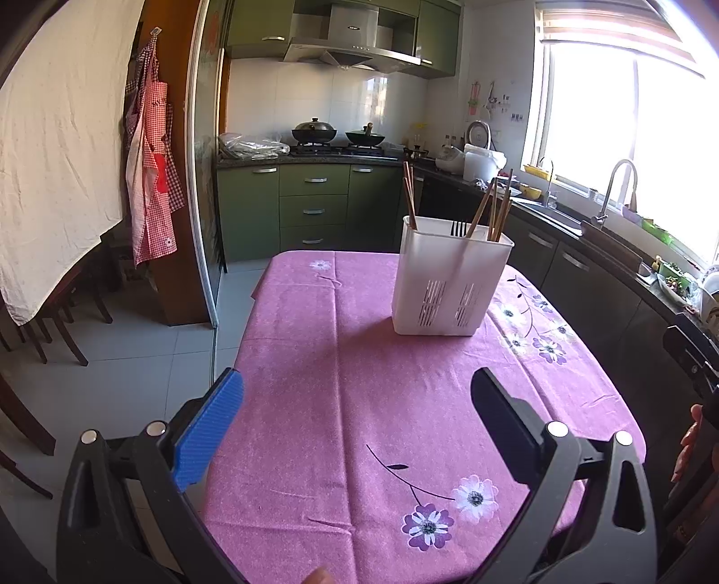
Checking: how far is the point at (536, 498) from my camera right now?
about 1.6 in
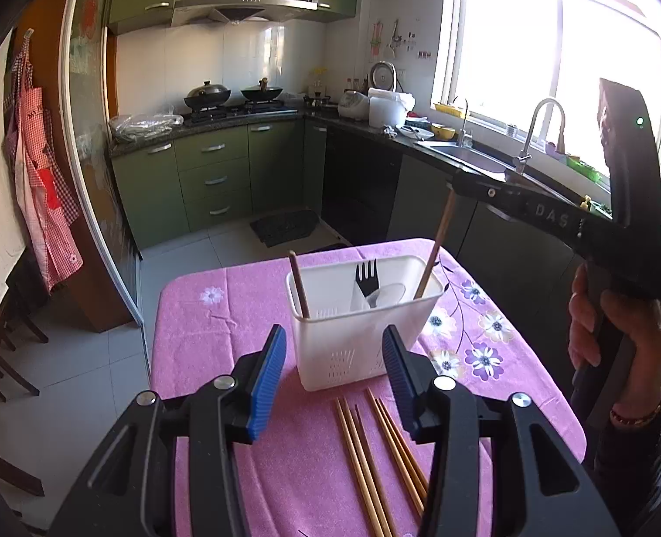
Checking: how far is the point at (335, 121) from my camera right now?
about 54.0 in
